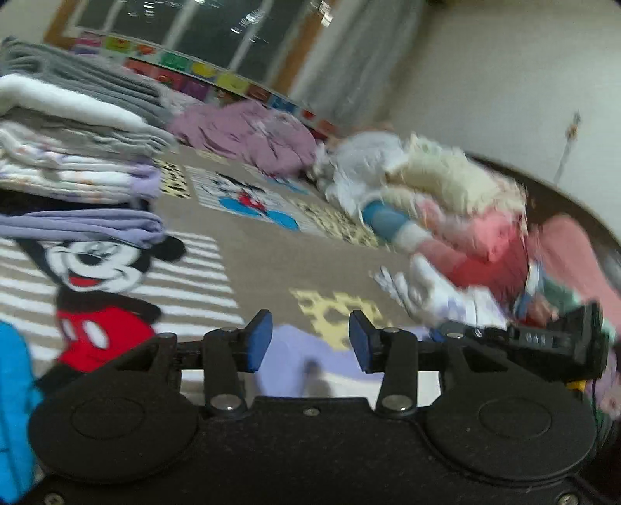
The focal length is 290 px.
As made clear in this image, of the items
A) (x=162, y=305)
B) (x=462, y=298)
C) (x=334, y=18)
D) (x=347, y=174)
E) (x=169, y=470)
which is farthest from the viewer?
(x=334, y=18)

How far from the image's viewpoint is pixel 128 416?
47 millimetres

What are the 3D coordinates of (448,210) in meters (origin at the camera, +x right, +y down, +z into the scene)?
(0.400, -0.117, 0.783)

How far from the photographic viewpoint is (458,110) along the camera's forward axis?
1424 mm

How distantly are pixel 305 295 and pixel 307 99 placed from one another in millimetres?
1548

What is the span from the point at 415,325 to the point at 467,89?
1.641m

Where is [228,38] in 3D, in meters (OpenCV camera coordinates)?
(-0.446, -1.123, 1.188)

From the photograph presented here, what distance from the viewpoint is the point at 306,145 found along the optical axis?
1361 millimetres

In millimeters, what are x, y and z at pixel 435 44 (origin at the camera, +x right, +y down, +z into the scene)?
(888, -1482, 1559)

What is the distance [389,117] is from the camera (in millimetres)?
1848

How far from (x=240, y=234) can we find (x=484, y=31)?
6.732ft

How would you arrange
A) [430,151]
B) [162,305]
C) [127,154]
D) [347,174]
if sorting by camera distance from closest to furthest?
1. [162,305]
2. [127,154]
3. [430,151]
4. [347,174]

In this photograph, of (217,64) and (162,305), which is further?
(217,64)

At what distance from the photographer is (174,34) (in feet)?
3.467

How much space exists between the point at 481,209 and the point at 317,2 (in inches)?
63.62

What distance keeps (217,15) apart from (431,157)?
1.311 m

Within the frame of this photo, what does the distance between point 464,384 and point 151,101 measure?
0.364 m

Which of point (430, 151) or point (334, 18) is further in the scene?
point (334, 18)

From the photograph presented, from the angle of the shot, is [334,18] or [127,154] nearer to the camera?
[127,154]

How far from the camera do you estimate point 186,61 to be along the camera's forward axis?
1142 mm

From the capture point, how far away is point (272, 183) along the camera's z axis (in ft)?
3.301

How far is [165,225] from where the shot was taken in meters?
0.356

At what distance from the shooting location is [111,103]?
22.1 cm
